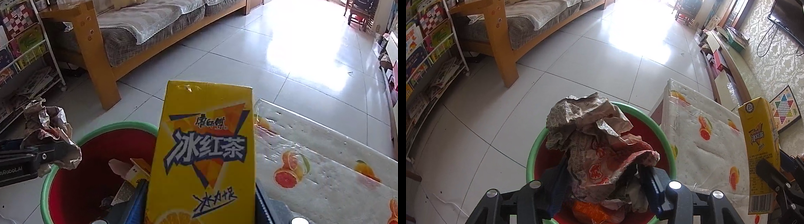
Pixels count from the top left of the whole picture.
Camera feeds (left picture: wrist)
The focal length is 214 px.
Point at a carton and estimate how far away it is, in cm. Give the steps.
Position in the image: (201, 189)
Edges: (148, 189), (255, 201)
Size in the image = √((255 − 148)² + (201 − 189)²) = 108 px
True size ≈ 5.4 cm
Distance from the camera = focal length × true size ÷ size in the image = 214 × 5.4 ÷ 108 = 10.7 cm
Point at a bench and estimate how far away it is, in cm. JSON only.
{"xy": [356, 189], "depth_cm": 29.1}
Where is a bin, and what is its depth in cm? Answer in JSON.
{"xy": [97, 140], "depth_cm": 37.2}
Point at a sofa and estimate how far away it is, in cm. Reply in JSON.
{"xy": [149, 16], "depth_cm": 105.3}
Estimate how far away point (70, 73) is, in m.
1.349
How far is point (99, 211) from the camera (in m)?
0.401
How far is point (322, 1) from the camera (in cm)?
315.6
